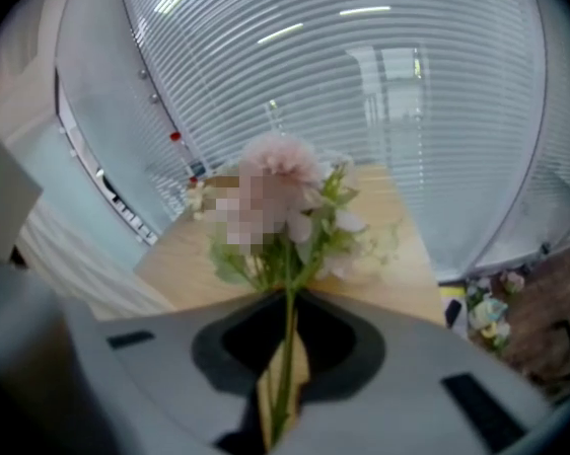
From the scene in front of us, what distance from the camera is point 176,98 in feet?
1.023

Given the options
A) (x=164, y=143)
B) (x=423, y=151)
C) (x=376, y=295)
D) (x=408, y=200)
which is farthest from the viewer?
(x=164, y=143)

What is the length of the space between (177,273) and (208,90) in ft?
1.443

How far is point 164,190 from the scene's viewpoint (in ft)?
2.090

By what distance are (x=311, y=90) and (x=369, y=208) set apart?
26.4 cm

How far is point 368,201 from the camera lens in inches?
9.16

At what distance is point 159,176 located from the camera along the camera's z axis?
57.9cm

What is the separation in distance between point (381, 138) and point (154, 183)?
0.952 m

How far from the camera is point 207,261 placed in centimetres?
24.9

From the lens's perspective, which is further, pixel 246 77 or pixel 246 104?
pixel 246 104

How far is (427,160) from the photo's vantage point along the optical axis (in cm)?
25.7

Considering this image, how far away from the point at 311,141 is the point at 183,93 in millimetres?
400

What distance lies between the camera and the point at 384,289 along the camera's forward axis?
14.0 centimetres

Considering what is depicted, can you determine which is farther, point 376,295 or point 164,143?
point 164,143

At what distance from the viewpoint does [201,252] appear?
274mm

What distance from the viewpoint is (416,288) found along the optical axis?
0.424ft

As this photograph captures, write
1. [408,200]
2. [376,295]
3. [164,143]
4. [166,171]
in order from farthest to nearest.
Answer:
[166,171]
[164,143]
[408,200]
[376,295]

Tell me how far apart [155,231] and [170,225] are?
3.373ft

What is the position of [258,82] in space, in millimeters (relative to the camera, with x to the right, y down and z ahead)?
(-62, -319, 254)

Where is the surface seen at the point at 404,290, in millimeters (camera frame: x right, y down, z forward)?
(126, 69, 133)

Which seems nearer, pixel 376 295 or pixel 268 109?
pixel 376 295

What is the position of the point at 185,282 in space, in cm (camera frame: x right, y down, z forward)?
(-17.2, 9.6, 23.3)

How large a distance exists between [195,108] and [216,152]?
0.146 meters
